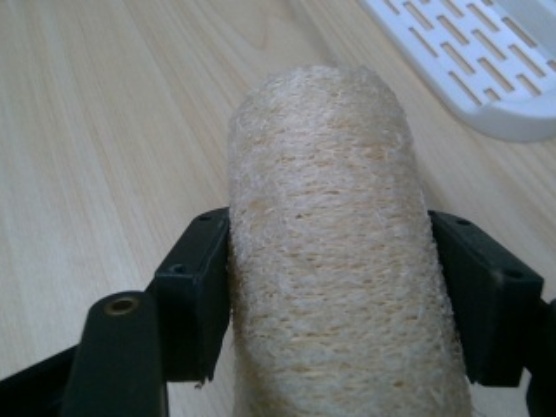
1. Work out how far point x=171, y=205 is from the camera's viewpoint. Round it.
15 centimetres
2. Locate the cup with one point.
no cup visible
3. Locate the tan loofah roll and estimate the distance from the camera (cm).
x=332, y=252, 6 centimetres
